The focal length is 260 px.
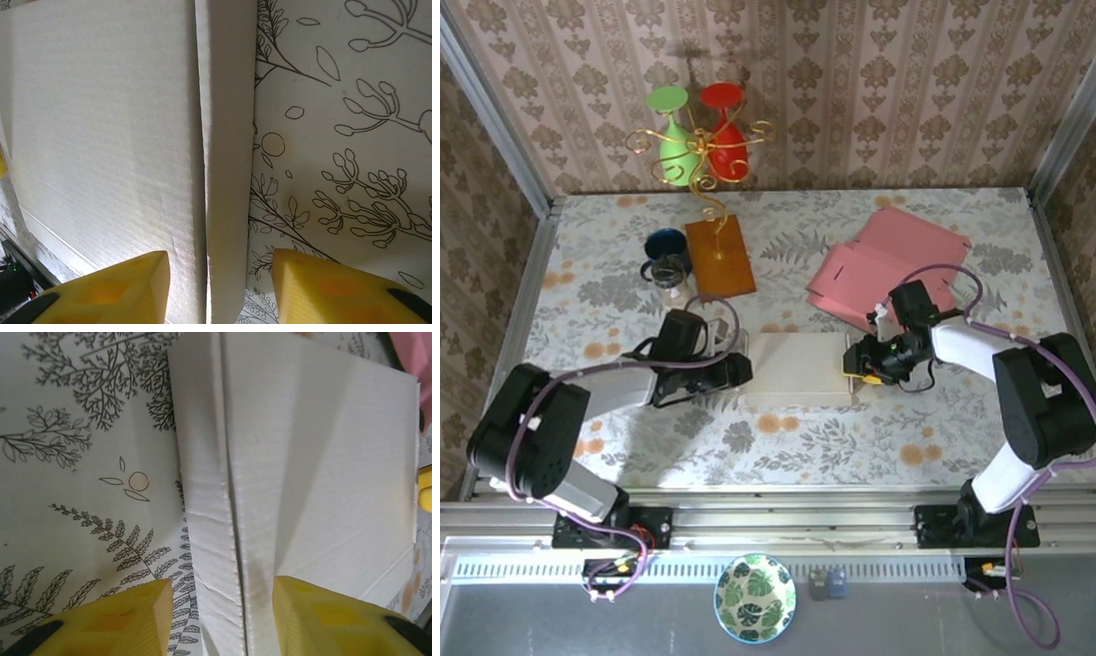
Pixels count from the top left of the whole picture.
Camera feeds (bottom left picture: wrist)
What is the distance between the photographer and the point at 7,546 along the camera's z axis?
0.073 metres

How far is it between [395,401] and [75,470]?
18.7cm

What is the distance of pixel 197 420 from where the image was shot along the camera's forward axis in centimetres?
8.7

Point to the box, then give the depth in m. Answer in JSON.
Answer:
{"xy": [304, 453], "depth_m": 0.108}

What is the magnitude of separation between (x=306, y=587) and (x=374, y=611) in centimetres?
1.9

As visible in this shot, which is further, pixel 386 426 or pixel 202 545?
pixel 386 426

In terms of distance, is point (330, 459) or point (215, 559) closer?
point (215, 559)

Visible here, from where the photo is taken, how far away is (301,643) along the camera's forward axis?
6.3 centimetres

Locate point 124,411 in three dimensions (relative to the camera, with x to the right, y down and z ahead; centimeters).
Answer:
(-3.2, -2.9, 9.0)

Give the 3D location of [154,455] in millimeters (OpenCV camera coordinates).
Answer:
(-24, -14, 99)

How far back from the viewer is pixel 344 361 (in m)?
0.121

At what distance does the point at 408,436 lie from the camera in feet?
0.623

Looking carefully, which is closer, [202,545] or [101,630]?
[101,630]

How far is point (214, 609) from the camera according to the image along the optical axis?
0.105m

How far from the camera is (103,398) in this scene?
86mm

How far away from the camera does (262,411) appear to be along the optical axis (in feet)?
0.294

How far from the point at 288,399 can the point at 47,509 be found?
3.53 inches

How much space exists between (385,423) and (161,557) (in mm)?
152
